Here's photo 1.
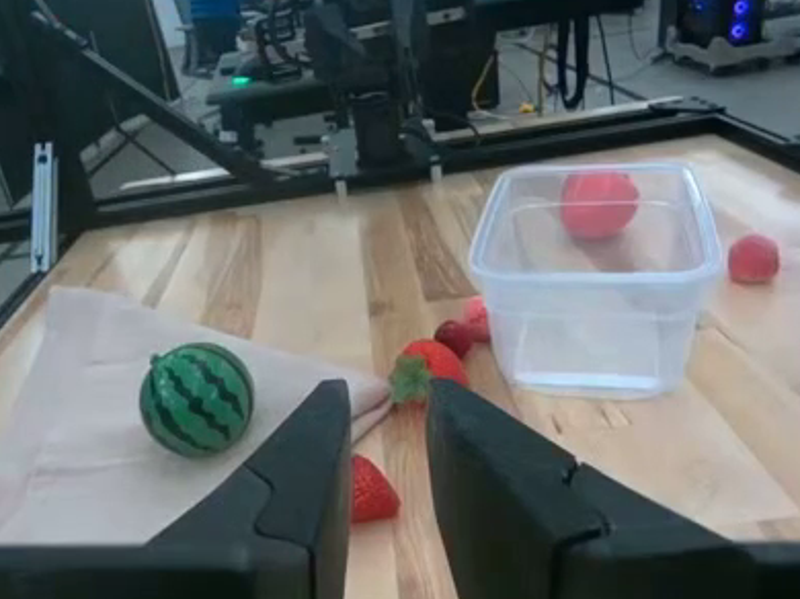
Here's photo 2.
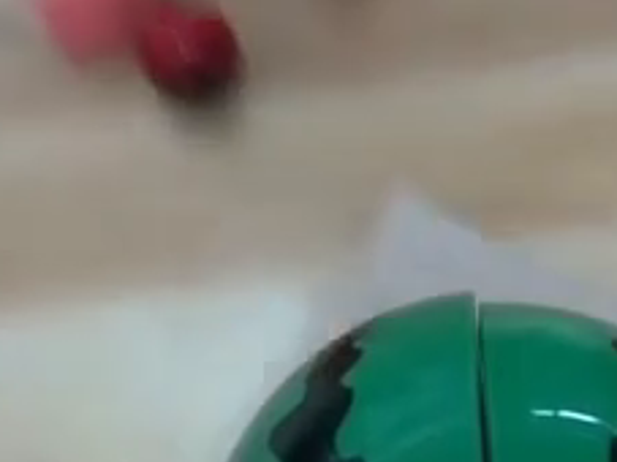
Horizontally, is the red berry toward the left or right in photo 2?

Left.

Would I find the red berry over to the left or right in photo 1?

Right.

